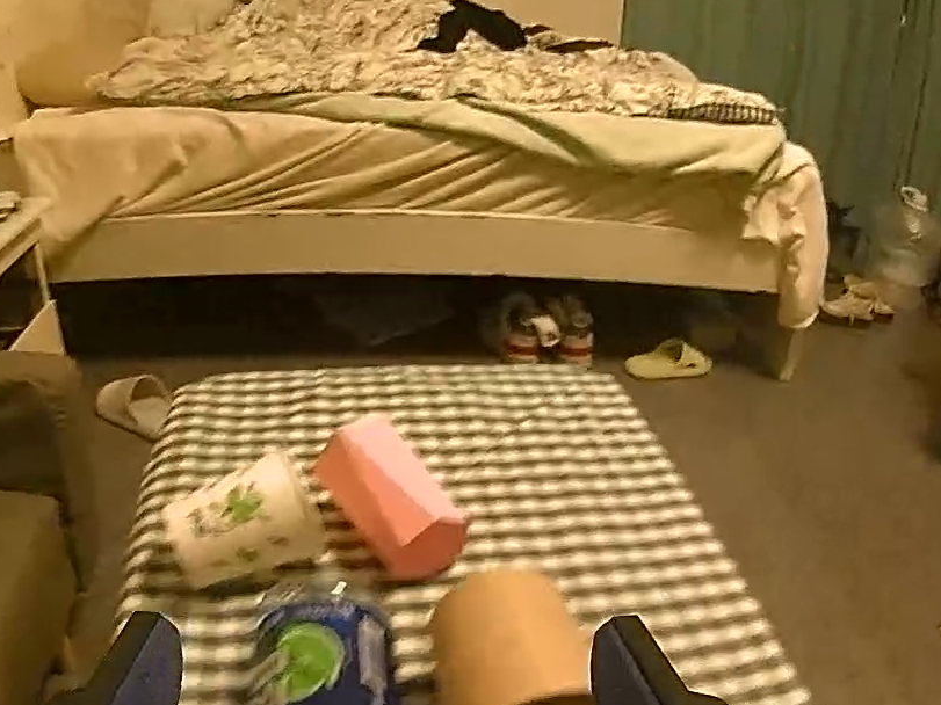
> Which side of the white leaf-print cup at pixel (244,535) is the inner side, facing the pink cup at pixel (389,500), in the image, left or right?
Right.
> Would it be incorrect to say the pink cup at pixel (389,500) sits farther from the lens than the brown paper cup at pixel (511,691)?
No.
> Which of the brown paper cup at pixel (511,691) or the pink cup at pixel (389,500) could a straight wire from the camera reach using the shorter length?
The brown paper cup.
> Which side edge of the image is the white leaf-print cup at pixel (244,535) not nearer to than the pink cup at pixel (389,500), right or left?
Right.
